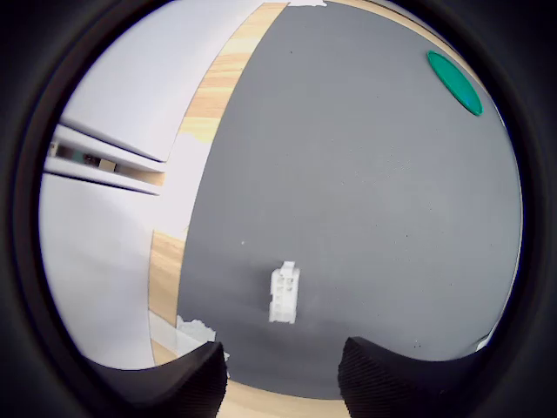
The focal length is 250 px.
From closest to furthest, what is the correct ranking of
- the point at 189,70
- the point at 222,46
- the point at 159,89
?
the point at 159,89 → the point at 189,70 → the point at 222,46

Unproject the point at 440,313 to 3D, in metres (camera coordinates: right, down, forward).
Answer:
(0.110, 0.067, 0.112)

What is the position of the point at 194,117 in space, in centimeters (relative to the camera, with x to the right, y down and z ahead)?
(-5.9, -6.7, 14.5)

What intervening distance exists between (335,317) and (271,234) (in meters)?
0.059

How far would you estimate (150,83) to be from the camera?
3.66 inches

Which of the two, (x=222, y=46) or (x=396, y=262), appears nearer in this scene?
(x=396, y=262)

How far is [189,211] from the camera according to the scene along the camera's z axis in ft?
0.461

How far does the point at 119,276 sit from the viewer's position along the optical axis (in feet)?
0.353

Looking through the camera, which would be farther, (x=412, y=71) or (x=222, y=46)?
(x=222, y=46)

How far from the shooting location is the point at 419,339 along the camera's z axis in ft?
0.373

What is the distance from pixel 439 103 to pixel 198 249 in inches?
7.96

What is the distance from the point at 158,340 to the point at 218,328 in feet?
0.214

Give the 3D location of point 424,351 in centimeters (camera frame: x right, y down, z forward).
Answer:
(10.6, 10.0, 11.1)

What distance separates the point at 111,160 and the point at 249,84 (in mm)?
103

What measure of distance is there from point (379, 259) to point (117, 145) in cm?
15.4

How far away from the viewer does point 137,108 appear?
0.093 meters

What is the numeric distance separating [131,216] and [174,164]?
0.047 meters

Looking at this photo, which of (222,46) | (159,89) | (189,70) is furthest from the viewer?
(222,46)

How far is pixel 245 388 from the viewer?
0.427 feet

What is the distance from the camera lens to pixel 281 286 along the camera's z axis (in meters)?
0.106

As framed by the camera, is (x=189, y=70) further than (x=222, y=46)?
No

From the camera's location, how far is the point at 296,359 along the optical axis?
12.6 centimetres

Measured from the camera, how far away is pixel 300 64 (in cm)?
13.7
